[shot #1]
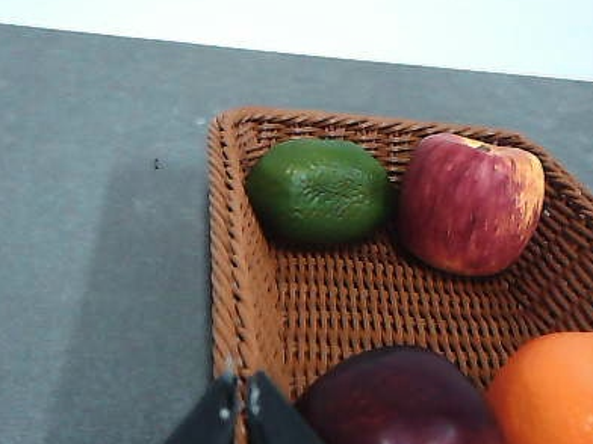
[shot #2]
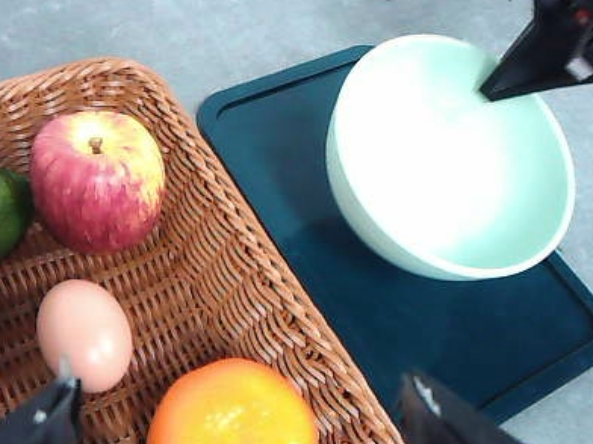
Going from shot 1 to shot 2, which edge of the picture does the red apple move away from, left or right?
right
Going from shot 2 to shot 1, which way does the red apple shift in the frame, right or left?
right
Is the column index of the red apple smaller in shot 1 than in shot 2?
no
